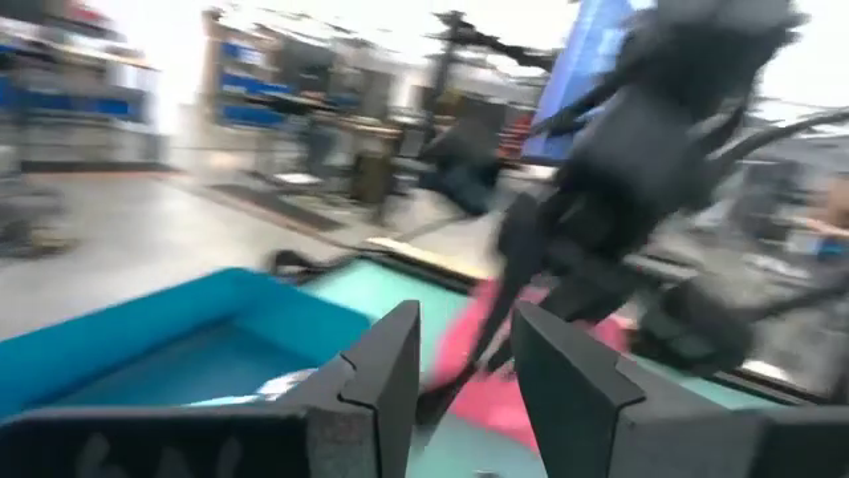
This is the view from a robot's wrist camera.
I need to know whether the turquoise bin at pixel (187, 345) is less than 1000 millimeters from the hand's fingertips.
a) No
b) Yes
b
